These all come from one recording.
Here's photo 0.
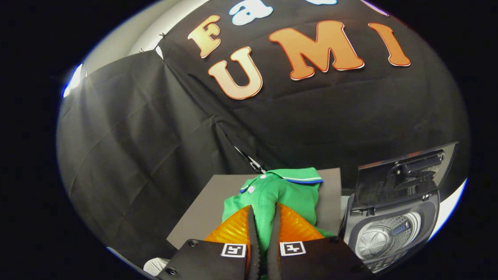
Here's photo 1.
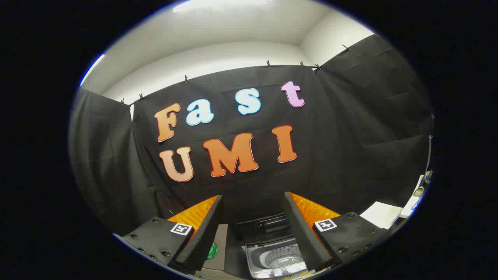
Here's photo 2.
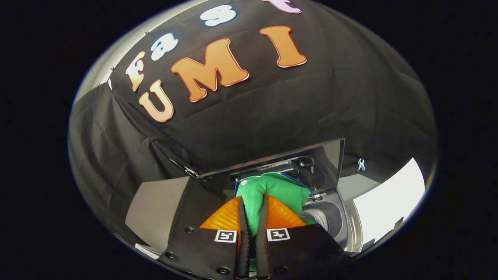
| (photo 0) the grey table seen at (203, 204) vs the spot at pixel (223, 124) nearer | The grey table seen at (203, 204). |
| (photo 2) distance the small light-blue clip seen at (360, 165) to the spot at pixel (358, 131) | 0.499 metres. |
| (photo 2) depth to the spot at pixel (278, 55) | 0.468 metres. |
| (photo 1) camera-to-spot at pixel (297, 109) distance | 0.988 metres. |
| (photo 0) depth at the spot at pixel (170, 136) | 0.884 metres. |
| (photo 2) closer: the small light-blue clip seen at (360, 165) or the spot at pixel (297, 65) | The spot at pixel (297, 65). |
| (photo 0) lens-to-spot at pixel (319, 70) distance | 0.543 metres. |
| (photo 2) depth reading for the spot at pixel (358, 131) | 0.690 metres. |
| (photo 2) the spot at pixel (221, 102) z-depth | 0.681 metres. |
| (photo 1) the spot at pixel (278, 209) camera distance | 0.954 metres. |
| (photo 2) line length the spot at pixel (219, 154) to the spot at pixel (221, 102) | 0.513 metres. |
